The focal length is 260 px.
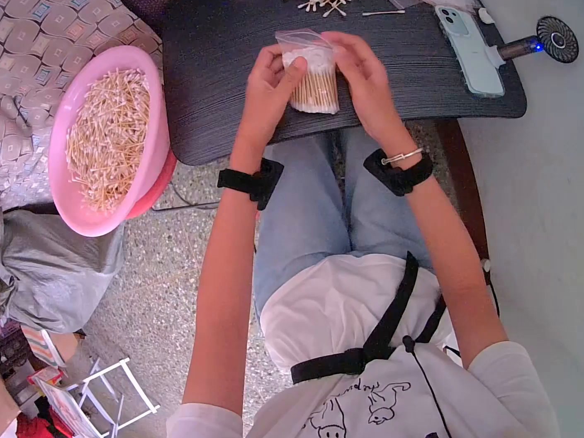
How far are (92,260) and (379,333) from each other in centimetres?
102.3

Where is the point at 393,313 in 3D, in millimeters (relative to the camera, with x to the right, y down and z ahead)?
(138, 126, 308)

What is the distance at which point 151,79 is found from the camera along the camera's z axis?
28.9cm

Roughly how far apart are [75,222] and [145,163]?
0.237 m

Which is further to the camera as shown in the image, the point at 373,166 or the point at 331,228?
the point at 331,228

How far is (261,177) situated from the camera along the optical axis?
0.314 meters

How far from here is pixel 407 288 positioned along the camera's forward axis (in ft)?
1.073

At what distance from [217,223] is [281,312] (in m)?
0.199

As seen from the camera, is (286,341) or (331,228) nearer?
(286,341)

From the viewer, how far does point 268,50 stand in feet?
0.812

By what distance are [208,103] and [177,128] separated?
59mm

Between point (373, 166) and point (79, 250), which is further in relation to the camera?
point (79, 250)

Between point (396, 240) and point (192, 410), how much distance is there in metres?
0.366

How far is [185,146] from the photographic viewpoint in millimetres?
343

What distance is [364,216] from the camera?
42.6 cm

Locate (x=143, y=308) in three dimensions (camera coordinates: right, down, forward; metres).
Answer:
(-0.691, 0.398, 0.981)

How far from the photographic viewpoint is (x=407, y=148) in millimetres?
258

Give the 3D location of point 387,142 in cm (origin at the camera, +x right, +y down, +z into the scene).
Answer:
(10.8, -8.9, 26.7)

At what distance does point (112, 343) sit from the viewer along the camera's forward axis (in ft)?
3.487

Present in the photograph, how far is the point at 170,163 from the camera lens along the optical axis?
1.370 ft

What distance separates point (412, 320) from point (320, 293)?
14.6cm

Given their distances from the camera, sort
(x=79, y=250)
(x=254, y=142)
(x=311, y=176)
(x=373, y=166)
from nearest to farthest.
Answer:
(x=254, y=142) < (x=373, y=166) < (x=311, y=176) < (x=79, y=250)

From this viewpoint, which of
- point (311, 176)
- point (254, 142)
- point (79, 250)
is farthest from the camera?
point (79, 250)
